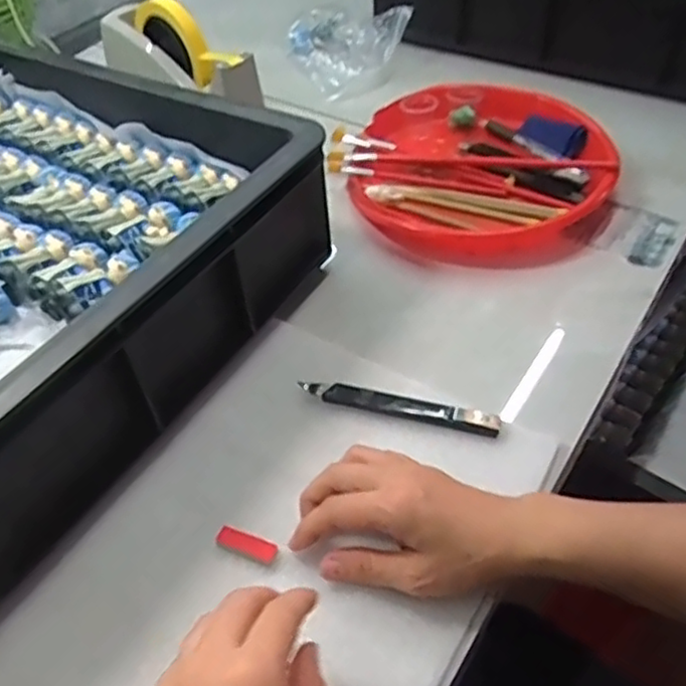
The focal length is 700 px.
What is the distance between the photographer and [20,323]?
47.6 cm

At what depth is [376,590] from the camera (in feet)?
1.282

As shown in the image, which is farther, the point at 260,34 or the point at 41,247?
the point at 260,34

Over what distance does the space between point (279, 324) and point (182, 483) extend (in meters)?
0.152

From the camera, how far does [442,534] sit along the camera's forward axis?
36.9 cm

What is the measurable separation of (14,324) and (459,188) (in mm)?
411

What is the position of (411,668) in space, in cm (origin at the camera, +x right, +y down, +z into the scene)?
(3.6, 17.0, 36.5)

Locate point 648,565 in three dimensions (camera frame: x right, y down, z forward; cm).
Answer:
(16.2, 11.8, 36.9)

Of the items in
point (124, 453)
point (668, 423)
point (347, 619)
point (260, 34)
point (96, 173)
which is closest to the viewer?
point (347, 619)

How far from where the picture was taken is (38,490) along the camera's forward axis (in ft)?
1.369

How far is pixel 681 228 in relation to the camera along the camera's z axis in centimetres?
63.3

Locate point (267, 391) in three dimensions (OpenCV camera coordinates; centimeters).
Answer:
(-5.4, 3.5, 49.7)

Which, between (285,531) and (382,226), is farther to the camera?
(382,226)

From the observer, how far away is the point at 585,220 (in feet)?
2.083

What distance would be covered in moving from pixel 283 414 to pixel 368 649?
0.556ft

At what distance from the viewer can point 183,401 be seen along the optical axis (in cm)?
52.9

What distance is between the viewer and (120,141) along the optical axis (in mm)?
602

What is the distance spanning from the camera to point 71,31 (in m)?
0.950

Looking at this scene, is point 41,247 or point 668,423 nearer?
point 41,247

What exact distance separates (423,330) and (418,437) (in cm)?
9.8

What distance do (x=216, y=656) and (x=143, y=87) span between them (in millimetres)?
483

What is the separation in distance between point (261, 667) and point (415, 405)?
0.244 metres

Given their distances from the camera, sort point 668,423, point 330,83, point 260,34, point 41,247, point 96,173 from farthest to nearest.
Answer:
1. point 260,34
2. point 330,83
3. point 668,423
4. point 96,173
5. point 41,247
